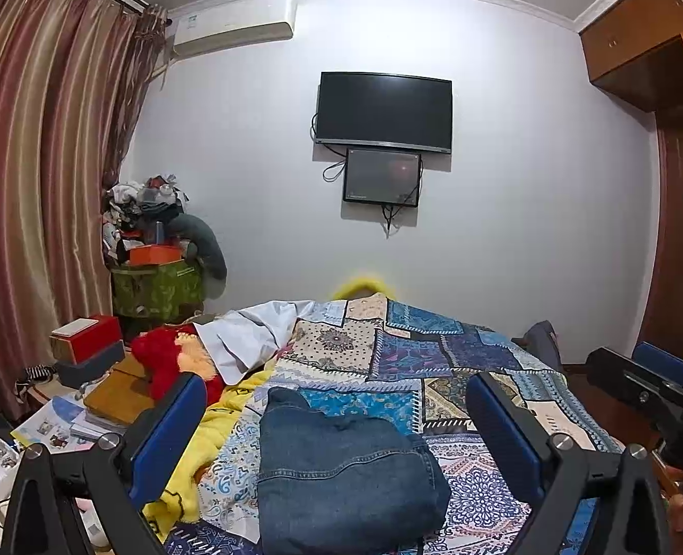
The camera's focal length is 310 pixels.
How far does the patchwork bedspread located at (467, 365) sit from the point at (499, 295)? 1.20m.
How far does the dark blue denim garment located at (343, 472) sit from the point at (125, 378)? 0.65m.
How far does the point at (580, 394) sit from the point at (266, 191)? 2.38m.
